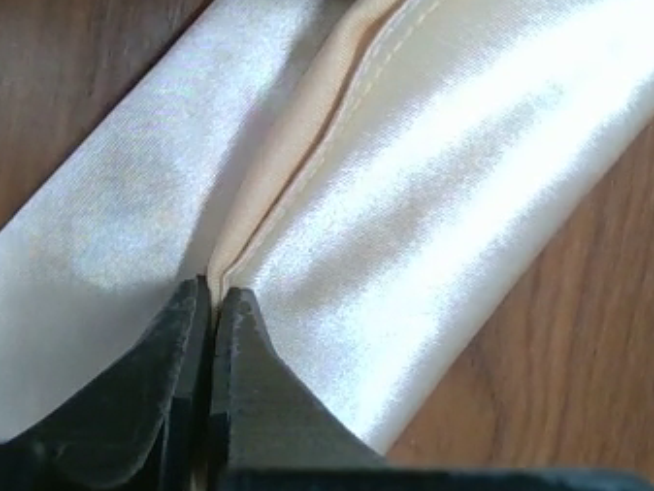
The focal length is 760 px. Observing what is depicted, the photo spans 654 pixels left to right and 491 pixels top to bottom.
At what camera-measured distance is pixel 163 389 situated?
9.3cm

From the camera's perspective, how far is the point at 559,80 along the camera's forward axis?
16.5 centimetres

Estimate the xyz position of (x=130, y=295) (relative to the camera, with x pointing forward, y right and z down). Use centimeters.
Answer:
(14.8, -3.9, 1.0)

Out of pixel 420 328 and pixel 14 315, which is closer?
pixel 14 315

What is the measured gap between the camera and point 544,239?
175 mm

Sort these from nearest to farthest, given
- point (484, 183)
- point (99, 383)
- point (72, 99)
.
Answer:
1. point (99, 383)
2. point (72, 99)
3. point (484, 183)

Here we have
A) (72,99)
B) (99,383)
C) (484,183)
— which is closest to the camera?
(99,383)

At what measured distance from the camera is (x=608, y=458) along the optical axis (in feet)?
0.64

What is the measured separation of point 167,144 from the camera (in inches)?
5.71

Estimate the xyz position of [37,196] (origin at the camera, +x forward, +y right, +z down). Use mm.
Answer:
(141, -56, -9)

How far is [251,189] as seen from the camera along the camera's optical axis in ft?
0.49

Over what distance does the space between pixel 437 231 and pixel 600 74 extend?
5.0cm

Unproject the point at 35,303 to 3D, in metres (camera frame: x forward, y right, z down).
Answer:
(0.144, -0.057, 0.011)

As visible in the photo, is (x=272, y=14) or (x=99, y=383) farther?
(x=272, y=14)

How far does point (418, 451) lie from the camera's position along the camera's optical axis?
0.18 meters

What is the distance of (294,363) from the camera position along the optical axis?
0.520 ft

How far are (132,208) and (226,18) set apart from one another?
42 mm

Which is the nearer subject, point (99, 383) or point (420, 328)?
point (99, 383)

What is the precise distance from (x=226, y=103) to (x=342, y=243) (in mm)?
37

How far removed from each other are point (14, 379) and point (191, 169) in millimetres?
54

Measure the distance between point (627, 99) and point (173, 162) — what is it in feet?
0.33

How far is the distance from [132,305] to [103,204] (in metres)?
0.02

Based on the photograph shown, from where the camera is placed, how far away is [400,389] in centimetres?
16.8
